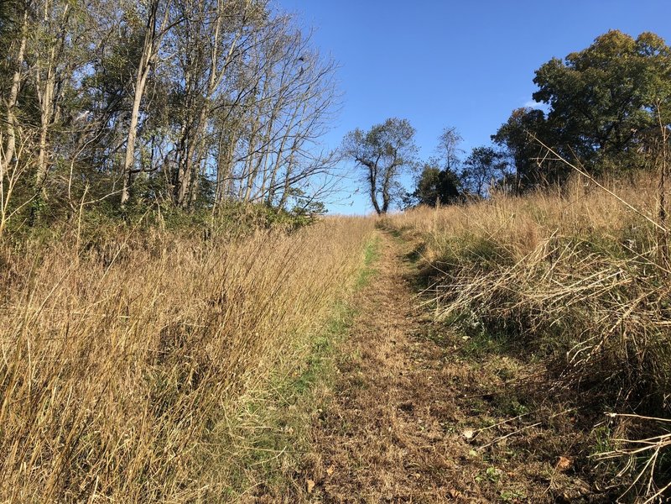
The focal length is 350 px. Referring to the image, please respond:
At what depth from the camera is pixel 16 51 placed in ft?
38.0

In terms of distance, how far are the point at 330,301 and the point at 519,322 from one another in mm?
2866

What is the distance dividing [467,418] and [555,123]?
80.2 ft

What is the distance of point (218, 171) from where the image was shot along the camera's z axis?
358 inches

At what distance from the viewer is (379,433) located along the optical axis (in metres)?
2.66

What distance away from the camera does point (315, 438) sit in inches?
104

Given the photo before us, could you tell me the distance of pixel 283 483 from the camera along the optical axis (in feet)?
7.19

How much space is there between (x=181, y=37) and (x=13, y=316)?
9704 mm

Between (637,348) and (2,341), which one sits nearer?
(2,341)

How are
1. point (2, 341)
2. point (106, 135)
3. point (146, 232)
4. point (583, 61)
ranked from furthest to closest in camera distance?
1. point (583, 61)
2. point (106, 135)
3. point (146, 232)
4. point (2, 341)

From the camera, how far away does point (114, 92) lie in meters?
16.9

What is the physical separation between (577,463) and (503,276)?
5.86ft

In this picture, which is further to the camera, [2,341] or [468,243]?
[468,243]

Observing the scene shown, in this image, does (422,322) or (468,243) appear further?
(468,243)

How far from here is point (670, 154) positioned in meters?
2.42

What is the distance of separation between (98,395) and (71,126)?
46.2 ft

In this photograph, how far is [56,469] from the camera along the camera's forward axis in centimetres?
141

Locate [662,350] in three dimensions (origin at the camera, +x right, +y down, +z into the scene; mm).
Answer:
(2037, 614, 2166)

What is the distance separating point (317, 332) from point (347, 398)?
160cm

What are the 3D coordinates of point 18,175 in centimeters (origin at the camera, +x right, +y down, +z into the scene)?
(-114, -27, 125)

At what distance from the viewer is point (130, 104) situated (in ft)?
51.7

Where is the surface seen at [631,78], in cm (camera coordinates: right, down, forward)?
(1552, -907, 1819)

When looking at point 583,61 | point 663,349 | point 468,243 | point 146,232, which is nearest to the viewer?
point 663,349
